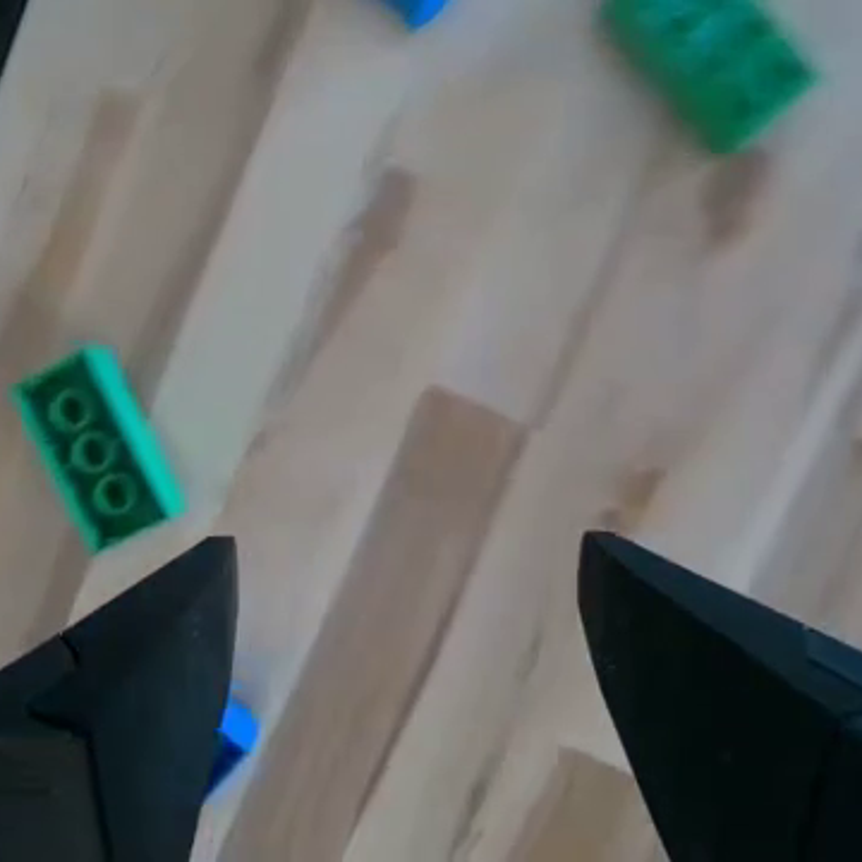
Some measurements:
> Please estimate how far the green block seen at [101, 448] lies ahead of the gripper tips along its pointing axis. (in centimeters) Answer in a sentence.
The gripper's remaining advance to be level with the green block seen at [101, 448] is 15.3 centimeters.
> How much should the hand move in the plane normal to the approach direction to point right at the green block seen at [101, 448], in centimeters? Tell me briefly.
Shift 9.5 centimeters to the left and 4.3 centimeters down.
